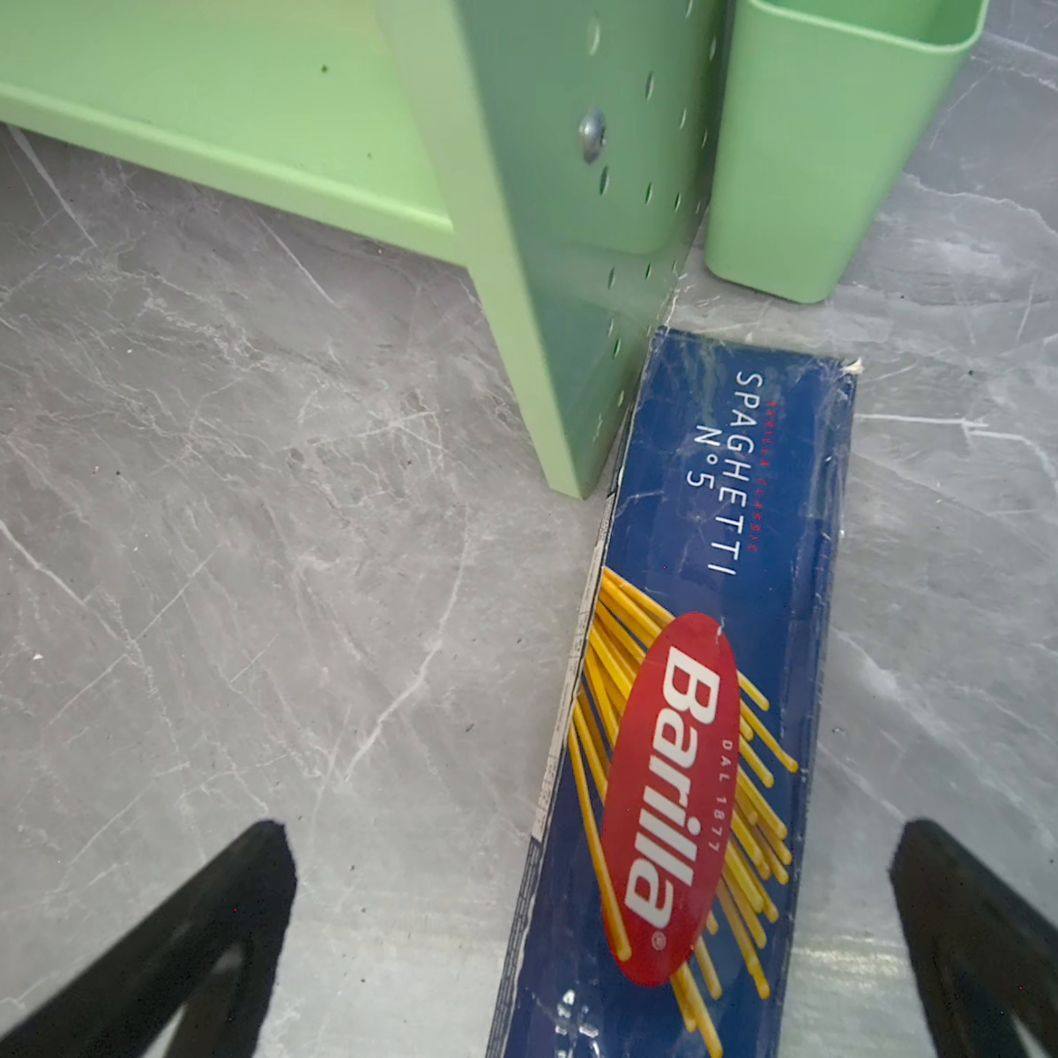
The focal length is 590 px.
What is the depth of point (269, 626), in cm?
21.6
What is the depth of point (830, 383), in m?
0.201
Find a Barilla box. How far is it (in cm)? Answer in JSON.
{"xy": [647, 957], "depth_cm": 13.9}
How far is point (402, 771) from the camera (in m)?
0.197
